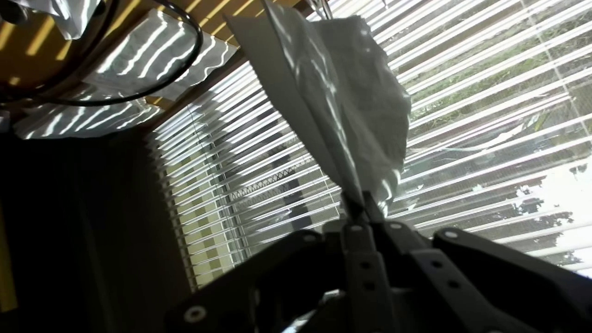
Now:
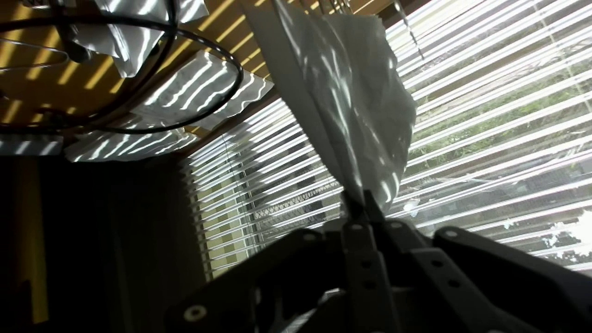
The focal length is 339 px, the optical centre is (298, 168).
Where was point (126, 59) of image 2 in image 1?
[67, 17]
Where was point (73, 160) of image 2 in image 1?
[24, 137]
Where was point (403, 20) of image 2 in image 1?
out of view
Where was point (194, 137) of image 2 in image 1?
[157, 108]
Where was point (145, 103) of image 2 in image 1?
[98, 71]
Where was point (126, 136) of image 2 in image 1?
[82, 108]
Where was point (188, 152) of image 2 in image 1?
[153, 126]
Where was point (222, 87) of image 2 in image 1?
[181, 51]
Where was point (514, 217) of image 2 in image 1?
[482, 186]
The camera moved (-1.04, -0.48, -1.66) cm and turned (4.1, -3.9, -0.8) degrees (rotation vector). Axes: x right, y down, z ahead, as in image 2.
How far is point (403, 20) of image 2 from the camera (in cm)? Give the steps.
Match in image 1: out of view, so can't triangulate
Estimated depth: about 47.2 cm
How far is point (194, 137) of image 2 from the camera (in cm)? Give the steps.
Match in image 1: (157, 108)
Lens distortion: small
With the camera's turn undone = (157, 108) rotated by (-4.1, 3.9, 0.8) degrees = (185, 132)
Shift in x = 185 - 194 = -9 px, too small to triangulate
Estimated depth: about 67.5 cm
